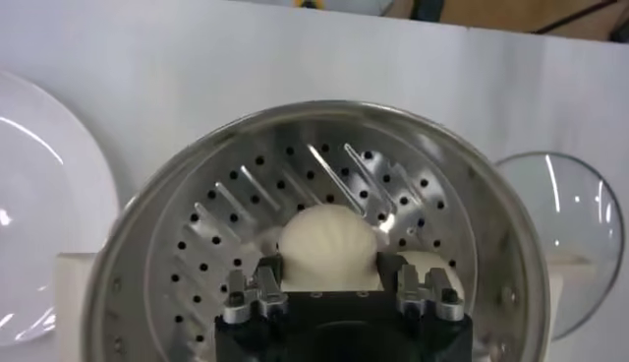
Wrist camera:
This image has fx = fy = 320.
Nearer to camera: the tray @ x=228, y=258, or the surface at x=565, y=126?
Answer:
tray @ x=228, y=258
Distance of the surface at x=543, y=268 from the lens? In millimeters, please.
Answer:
212
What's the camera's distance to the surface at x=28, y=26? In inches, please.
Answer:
13.5
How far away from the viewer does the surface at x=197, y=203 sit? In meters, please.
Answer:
0.249
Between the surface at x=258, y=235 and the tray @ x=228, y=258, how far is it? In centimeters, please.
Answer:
3.1
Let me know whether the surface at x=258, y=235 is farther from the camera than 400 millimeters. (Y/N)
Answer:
N
